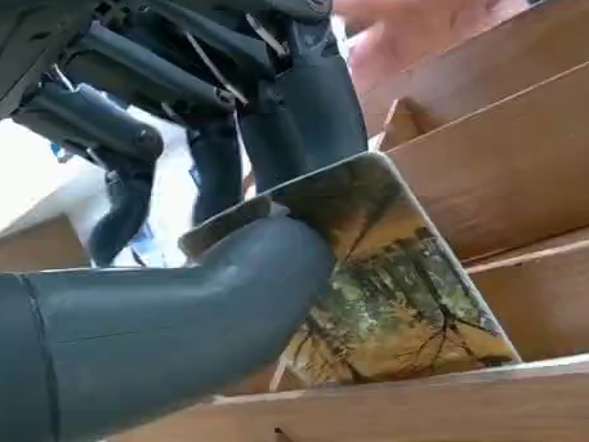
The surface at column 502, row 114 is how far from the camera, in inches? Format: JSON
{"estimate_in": 8.3}

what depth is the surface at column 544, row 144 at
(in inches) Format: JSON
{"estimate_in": 8.3}

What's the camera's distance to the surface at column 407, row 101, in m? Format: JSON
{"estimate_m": 0.265}

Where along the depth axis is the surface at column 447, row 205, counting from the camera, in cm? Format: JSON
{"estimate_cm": 23.2}

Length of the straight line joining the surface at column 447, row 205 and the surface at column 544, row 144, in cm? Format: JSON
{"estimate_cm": 4.3}

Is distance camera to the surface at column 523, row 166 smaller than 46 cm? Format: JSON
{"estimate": true}

